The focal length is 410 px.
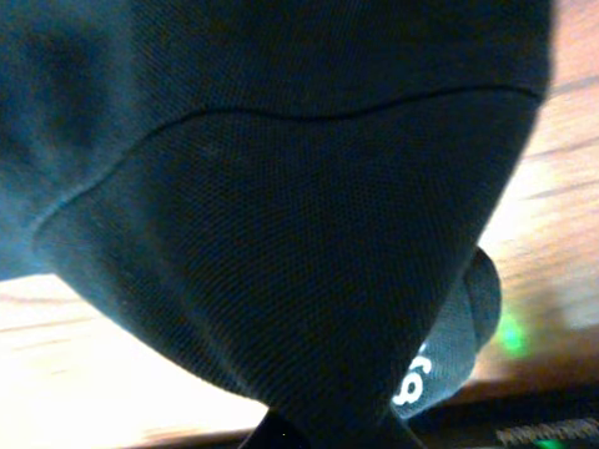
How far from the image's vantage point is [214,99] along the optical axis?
0.429ft

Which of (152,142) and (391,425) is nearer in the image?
(391,425)

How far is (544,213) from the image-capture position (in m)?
0.150

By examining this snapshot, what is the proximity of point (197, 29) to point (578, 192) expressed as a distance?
0.144m

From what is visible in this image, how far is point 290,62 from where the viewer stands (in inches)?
4.93

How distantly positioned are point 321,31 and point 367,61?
1.7cm

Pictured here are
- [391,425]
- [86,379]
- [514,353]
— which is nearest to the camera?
[391,425]

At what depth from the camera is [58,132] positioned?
15.4 centimetres

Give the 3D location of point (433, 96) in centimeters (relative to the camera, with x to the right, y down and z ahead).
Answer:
(4.2, -4.0, 12.4)

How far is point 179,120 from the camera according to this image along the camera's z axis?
0.442 feet

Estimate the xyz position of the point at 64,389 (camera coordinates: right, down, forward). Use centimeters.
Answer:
(-15.1, 10.7, 27.1)

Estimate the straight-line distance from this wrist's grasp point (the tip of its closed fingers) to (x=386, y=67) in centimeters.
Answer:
9.0

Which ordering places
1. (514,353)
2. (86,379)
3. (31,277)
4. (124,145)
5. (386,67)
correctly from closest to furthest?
(386,67), (124,145), (514,353), (31,277), (86,379)

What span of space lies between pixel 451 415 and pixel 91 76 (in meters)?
0.231

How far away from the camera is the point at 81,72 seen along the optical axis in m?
0.146

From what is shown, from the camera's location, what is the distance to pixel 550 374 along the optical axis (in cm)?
19.6

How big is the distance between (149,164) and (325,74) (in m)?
0.065

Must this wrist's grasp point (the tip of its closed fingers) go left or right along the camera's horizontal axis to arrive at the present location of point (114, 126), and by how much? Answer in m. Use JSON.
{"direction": "left", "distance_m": 0.070}

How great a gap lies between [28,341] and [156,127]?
185mm

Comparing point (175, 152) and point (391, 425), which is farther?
point (175, 152)

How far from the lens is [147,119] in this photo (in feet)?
0.456

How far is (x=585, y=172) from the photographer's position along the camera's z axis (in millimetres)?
138

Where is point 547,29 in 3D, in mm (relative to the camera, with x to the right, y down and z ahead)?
(75, -60, 117)

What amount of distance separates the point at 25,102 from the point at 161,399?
0.187 meters

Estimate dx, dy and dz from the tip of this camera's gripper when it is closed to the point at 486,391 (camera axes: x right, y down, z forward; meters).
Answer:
(0.094, 0.055, 0.115)

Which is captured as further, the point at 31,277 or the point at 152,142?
the point at 31,277

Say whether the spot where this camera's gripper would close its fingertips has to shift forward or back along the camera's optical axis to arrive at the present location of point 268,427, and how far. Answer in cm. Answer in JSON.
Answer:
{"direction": "back", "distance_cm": 3.5}
